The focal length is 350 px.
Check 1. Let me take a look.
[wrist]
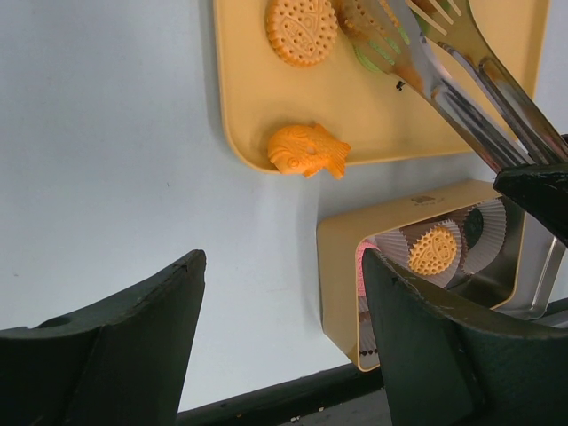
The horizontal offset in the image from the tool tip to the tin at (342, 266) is 4.1 cm right.
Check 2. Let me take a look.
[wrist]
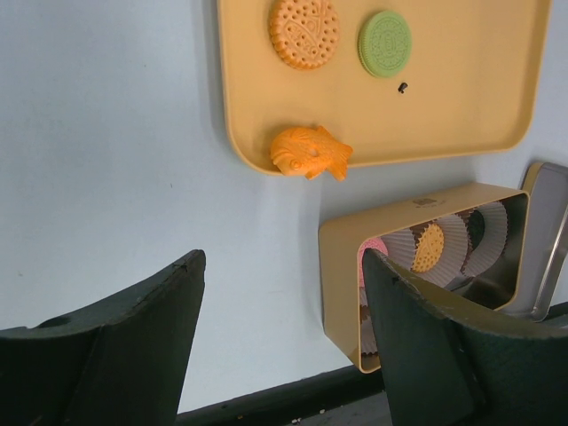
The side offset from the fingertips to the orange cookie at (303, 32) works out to 1.3 cm right.
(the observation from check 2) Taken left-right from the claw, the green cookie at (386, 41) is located 7.5 cm right.
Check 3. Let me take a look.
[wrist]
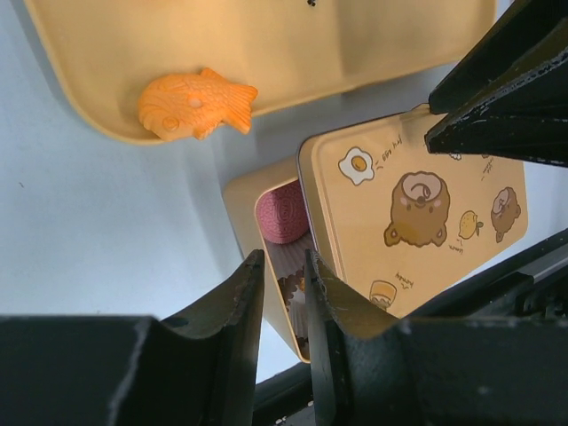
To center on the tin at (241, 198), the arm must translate left.
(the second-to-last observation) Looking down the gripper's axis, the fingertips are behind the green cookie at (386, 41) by 17.5 cm.
